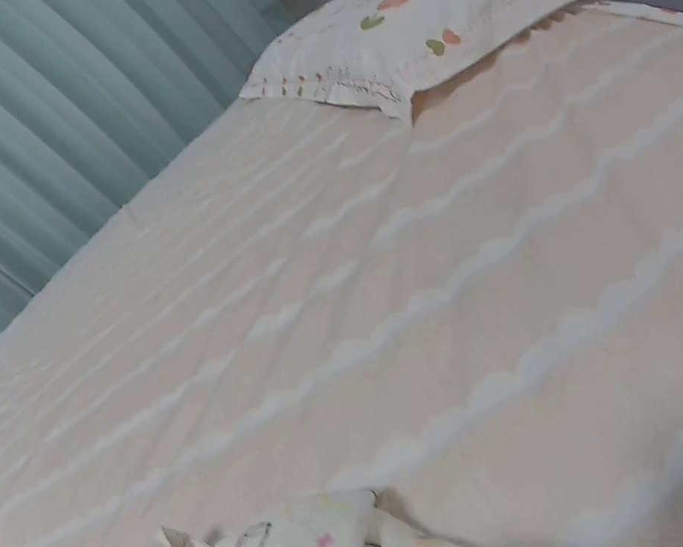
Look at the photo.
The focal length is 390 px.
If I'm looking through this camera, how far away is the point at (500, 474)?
I'd estimate 15.9 cm.
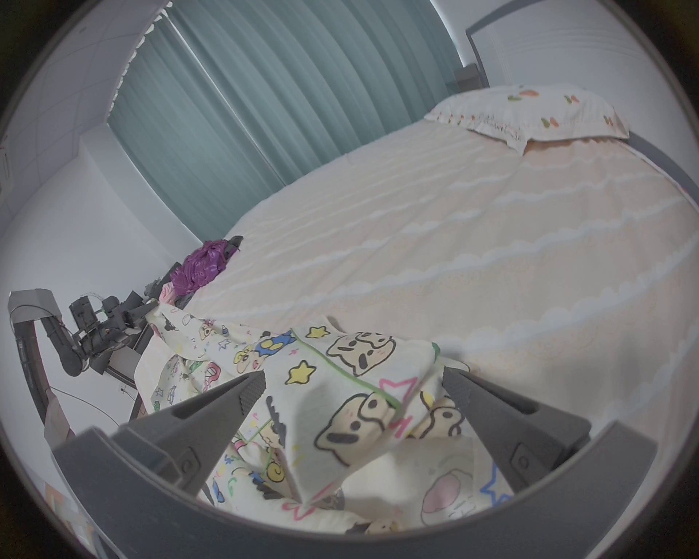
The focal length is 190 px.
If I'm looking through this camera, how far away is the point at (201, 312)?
I'd estimate 44.1 cm.
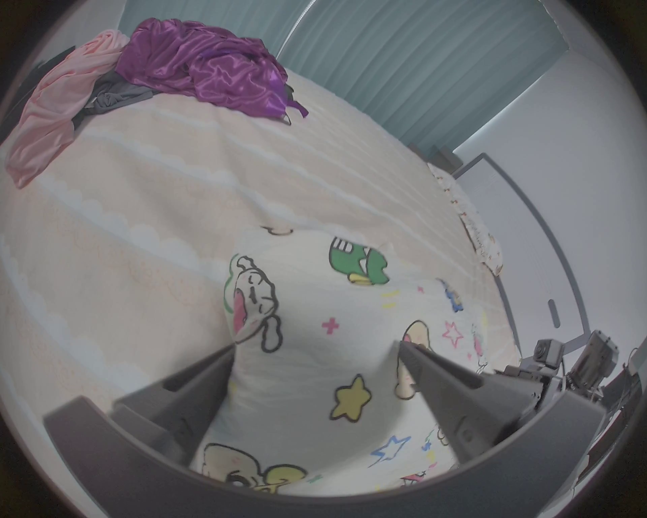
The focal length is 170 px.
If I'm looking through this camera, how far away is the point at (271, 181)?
I'd estimate 16.1 cm.
